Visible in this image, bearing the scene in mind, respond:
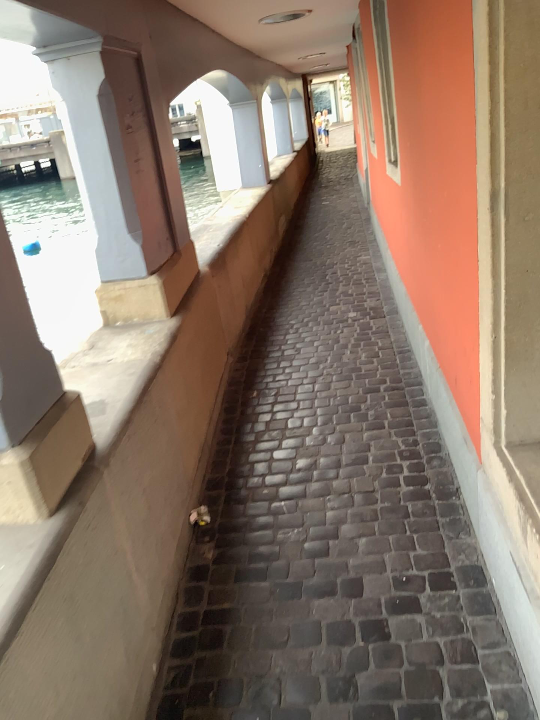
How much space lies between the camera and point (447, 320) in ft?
7.43

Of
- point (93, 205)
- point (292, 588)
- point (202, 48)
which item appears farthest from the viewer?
point (202, 48)

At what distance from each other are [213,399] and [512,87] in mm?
2170

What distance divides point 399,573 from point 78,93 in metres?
2.11

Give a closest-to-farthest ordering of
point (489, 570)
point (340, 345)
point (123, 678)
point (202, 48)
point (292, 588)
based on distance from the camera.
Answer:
point (123, 678) < point (489, 570) < point (292, 588) < point (340, 345) < point (202, 48)

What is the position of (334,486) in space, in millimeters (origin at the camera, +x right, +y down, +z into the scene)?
(271, 552, 2471)

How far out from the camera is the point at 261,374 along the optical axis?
3592 millimetres

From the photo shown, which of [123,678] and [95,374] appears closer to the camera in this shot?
[123,678]

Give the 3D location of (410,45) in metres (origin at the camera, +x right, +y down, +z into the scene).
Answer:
(0.54, -1.18, 2.30)

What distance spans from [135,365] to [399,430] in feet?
4.21

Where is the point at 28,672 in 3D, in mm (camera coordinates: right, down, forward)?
(-447, 595, 1118)

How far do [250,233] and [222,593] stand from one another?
10.9 feet

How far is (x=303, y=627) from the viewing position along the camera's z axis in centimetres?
183

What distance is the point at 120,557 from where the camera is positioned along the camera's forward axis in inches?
64.8

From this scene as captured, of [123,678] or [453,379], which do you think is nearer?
[123,678]

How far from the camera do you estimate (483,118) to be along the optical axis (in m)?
1.41

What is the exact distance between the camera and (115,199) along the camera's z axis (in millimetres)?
2500

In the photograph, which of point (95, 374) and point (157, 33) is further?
point (157, 33)

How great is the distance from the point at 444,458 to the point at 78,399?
154cm

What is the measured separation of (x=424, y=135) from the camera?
7.39 feet

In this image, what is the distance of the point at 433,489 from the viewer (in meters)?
2.35

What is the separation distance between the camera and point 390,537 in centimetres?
214

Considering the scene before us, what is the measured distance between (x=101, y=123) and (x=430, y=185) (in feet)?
4.30
